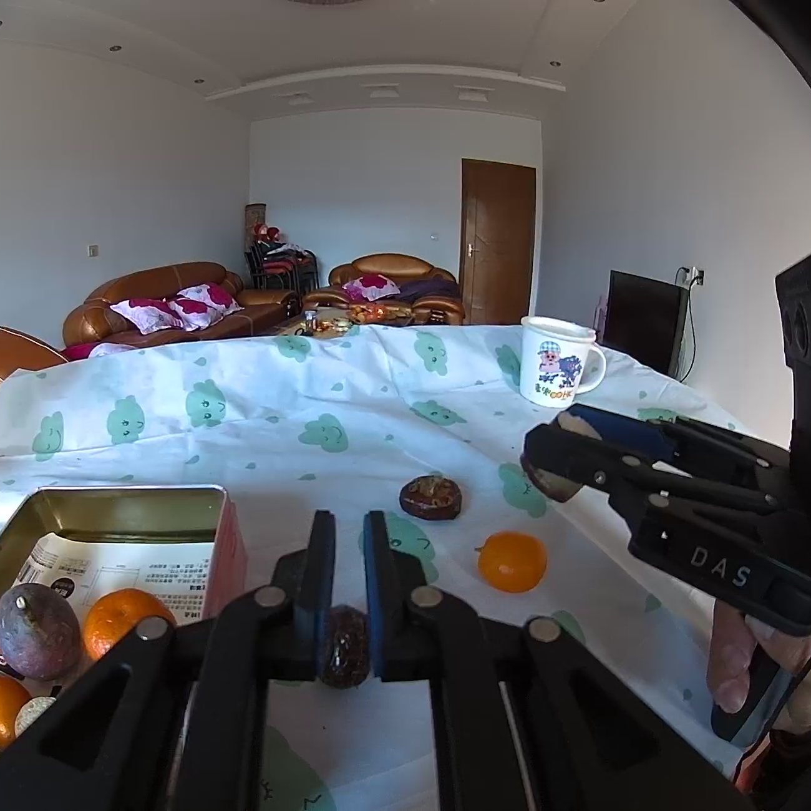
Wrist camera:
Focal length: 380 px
To bring the tin at x=123, y=499 to the dark half fruit at x=431, y=496, should the robot move it toward the left or the right side of the image? Right.
Hey, can you tell me if the dark half fruit at x=431, y=496 is narrower than 10 centimetres? (Y/N) Y.
